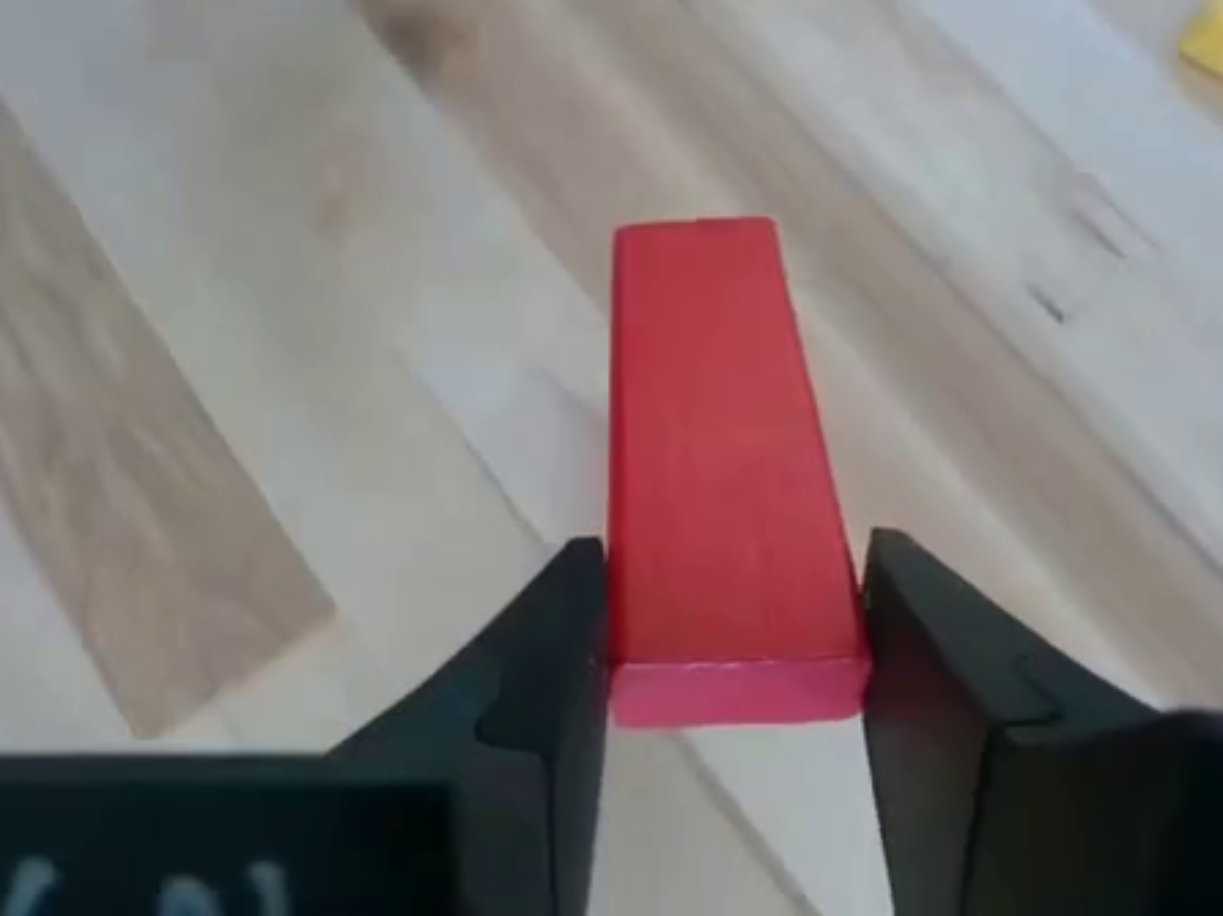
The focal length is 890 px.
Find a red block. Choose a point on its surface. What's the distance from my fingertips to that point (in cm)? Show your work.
Where the fingertips would meet: pixel (700, 582), depth ≈ 10.9 cm
Red block: pixel (733, 588), depth ≈ 9.8 cm
Forward = object depth - fingertip depth = 9.8 - 10.9 = -1.1 cm
Right of the fingertips ≈ 0.3 cm
Down from the fingertips ≈ -0.1 cm
Straight-line distance = √(forward² + right² + down²) = √((-1.1)² + 0.3² + (-0.1)²) = 1.1 cm
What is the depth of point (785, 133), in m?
0.244
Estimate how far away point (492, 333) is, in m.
0.217
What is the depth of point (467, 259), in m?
0.222
